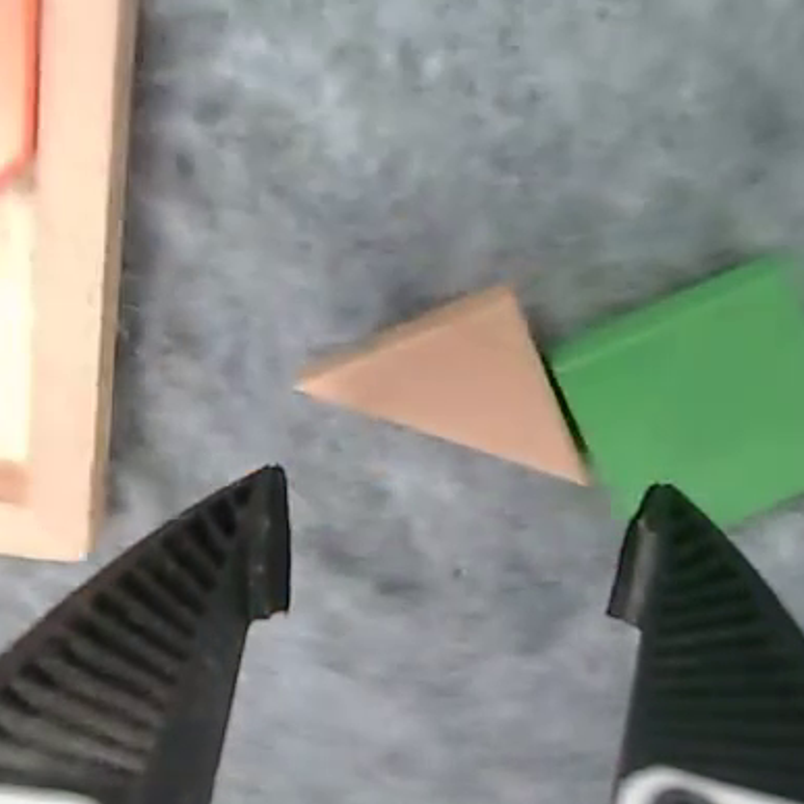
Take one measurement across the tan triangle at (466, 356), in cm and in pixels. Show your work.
Real size ≈ 2.4 cm
Edges: (441, 438), (489, 287)
Apparent size = √((489 - 441)² + (438 - 287)²) = 158 px
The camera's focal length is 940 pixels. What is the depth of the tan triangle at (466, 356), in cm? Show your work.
Depth = focal length · real size / apparent size = 940 · 2.4 / 158 = 14.3 cm
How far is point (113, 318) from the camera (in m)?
0.138
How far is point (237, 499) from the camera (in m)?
0.114
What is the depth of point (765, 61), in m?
0.125
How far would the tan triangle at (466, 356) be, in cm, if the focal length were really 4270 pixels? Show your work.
Depth = focal length · real size / apparent size = 4270 · 2.4 / 158 = 64.9 cm
